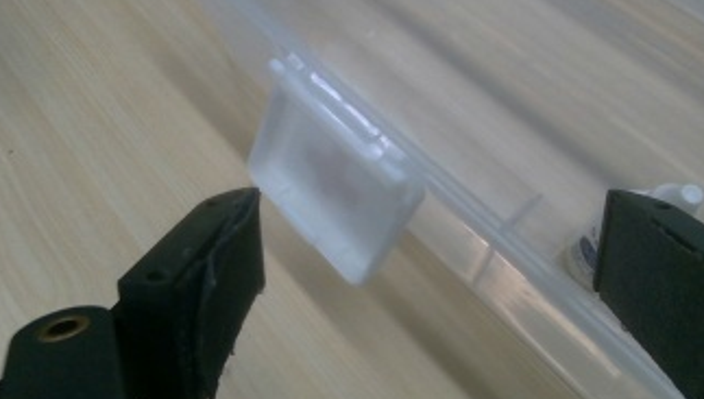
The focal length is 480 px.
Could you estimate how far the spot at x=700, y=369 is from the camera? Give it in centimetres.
6.9
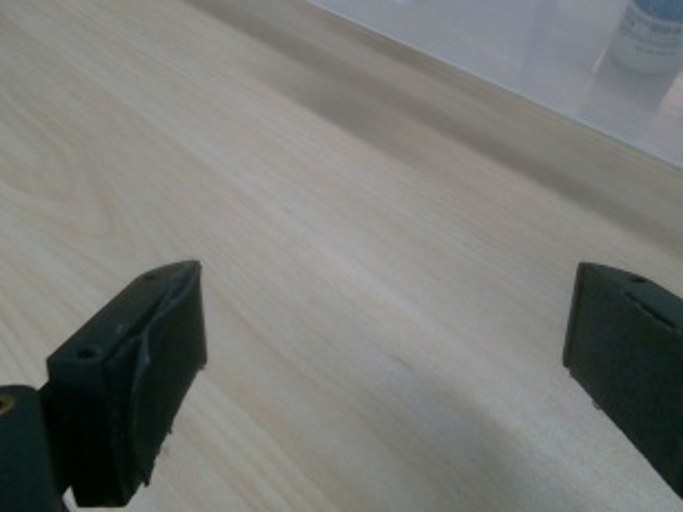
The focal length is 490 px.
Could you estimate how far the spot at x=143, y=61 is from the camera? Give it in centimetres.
23.7
